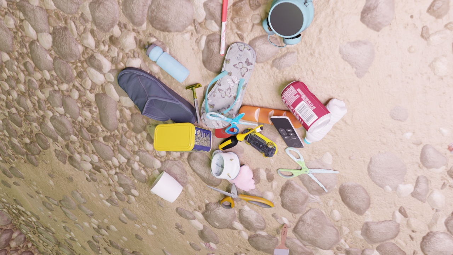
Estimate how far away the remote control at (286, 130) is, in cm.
80.2
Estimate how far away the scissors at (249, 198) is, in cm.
103.1
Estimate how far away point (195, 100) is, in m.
0.858
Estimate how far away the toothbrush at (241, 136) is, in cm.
89.1
